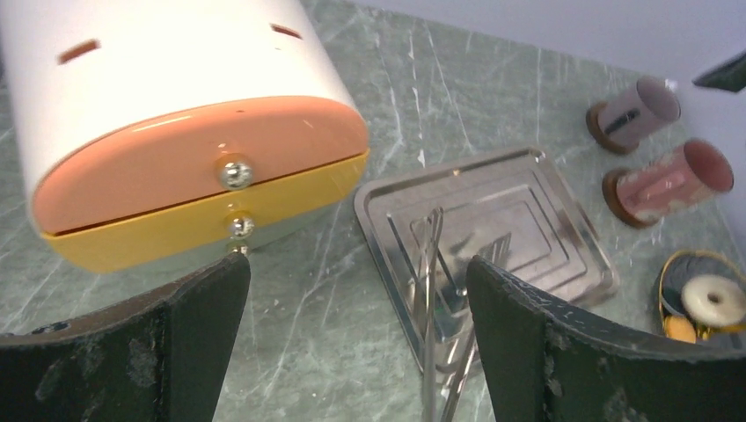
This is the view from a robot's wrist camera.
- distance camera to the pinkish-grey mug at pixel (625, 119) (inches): 24.2
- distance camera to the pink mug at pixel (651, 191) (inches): 21.9
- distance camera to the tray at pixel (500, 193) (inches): 22.0
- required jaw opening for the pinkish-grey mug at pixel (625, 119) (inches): 3.2
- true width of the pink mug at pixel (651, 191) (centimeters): 8.0
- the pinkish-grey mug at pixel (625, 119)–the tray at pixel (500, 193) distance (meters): 0.264
